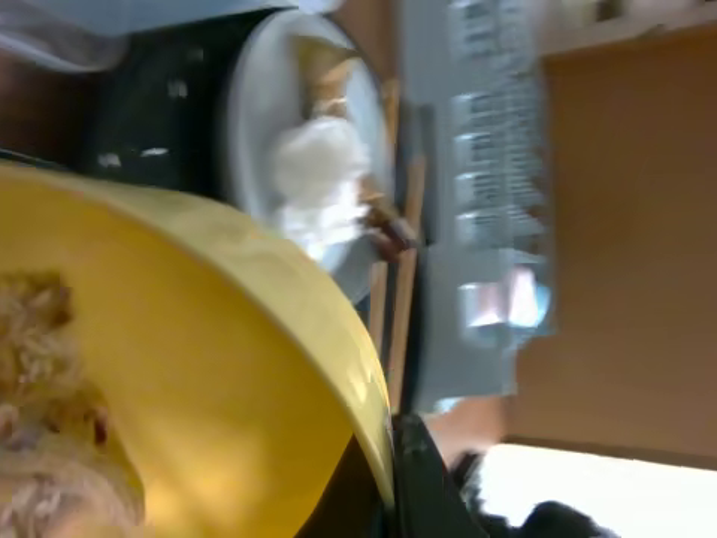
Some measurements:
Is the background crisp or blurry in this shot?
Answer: Quite blurry
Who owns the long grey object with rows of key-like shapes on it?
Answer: The photo doesn't show who owns it, so I can't tell.
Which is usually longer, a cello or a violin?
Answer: A cello
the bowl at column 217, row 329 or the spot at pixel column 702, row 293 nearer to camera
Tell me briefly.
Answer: The bowl at column 217, row 329 is nearer.
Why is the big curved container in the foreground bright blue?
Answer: It isn't blue; the big curved container in the foreground is yellow.
